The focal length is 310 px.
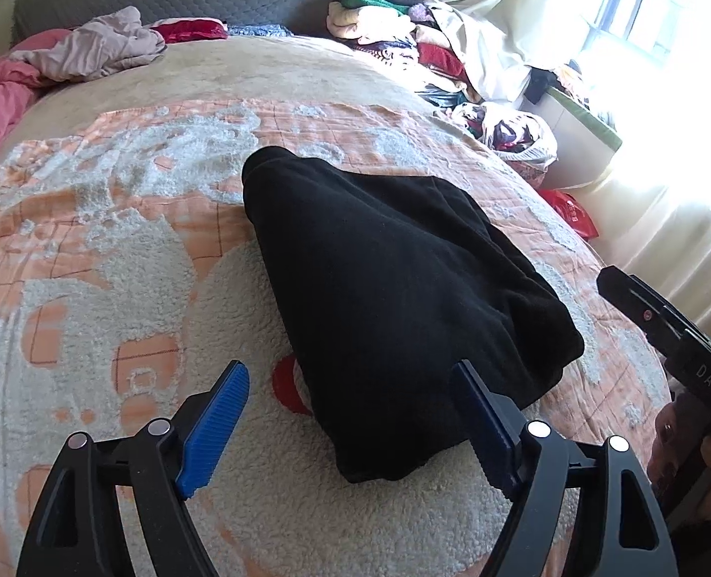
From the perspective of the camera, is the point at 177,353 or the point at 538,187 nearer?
the point at 177,353

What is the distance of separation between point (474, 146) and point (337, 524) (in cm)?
62.1

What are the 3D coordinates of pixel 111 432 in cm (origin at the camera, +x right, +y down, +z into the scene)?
(-13.9, 8.4, 12.3)

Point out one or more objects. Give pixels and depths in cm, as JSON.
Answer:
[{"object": "black garment", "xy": [388, 289], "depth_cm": 15.6}]

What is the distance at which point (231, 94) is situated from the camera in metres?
0.468

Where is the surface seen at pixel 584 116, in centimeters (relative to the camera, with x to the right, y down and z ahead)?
(124.8, -92.4, 114.3)

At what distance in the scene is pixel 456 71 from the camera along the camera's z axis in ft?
4.286

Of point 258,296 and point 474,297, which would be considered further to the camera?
point 258,296

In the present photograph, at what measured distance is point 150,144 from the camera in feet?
0.977

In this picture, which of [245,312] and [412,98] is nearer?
[245,312]

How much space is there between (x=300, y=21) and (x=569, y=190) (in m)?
1.764

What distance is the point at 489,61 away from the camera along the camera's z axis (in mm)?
1256

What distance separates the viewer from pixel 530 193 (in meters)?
0.481

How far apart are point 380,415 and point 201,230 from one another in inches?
8.16

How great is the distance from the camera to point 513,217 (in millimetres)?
384

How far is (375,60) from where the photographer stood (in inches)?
45.80

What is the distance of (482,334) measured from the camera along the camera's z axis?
6.08 inches

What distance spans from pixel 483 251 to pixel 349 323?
0.137 m
